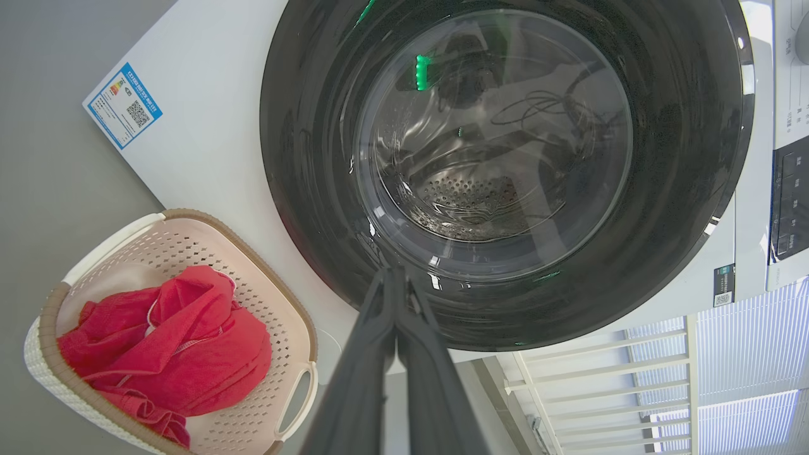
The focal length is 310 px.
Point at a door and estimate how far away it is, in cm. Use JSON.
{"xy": [303, 157], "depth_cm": 32.7}
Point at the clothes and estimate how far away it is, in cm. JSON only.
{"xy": [177, 354], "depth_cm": 32.6}
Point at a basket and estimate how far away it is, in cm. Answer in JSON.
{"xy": [249, 256], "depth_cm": 41.2}
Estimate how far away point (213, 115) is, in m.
0.351
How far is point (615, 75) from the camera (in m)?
0.276
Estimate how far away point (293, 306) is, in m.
0.456
